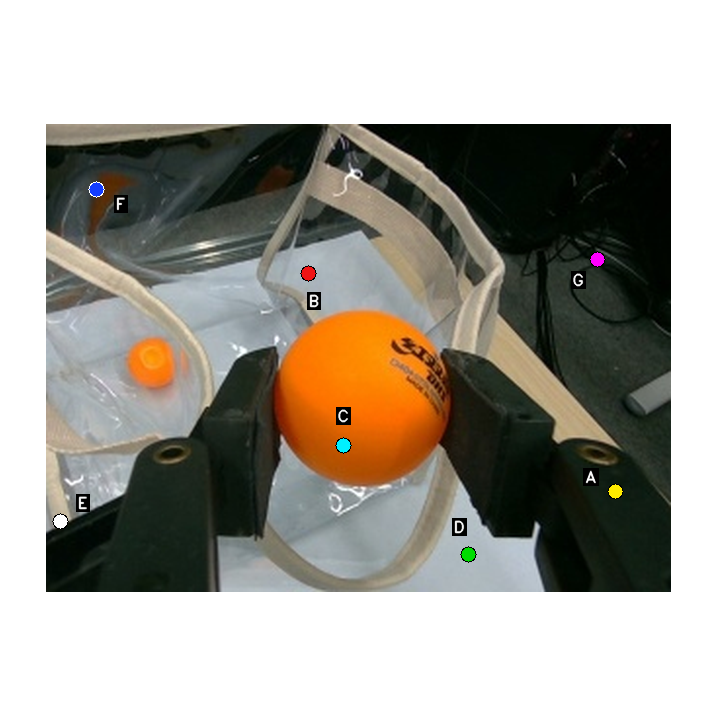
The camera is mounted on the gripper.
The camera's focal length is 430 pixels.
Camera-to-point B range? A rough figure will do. 18 inches.
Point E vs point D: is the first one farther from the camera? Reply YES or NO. NO.
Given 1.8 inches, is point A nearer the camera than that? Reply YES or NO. NO.
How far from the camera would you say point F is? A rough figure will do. 9 inches.
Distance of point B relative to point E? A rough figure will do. 12 inches.
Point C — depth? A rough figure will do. 3 inches.
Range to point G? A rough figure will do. 65 inches.
